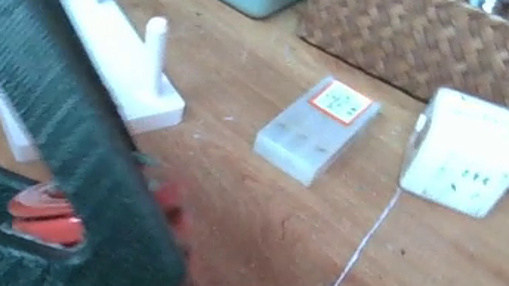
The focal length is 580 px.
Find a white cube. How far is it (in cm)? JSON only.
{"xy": [465, 157], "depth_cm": 34.8}
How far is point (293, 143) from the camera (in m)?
0.384
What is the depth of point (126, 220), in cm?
7.8
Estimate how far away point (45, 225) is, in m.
0.089
